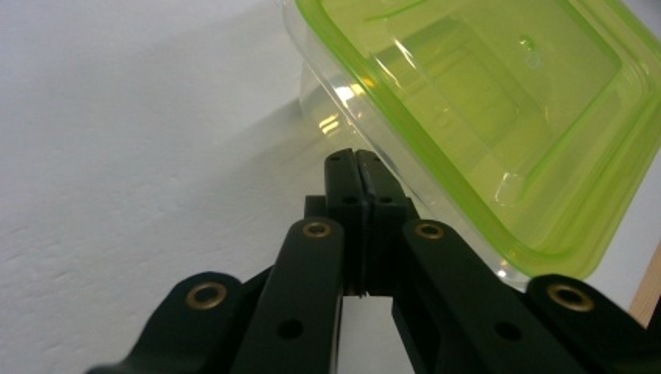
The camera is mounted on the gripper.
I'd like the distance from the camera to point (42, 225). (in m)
0.097 m
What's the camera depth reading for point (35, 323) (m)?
0.089 m
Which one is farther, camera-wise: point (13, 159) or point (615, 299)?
point (615, 299)
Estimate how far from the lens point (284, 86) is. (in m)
0.138 m
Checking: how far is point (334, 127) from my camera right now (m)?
0.132 m
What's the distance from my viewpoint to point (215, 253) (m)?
0.108 m
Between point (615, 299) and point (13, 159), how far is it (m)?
0.240 m
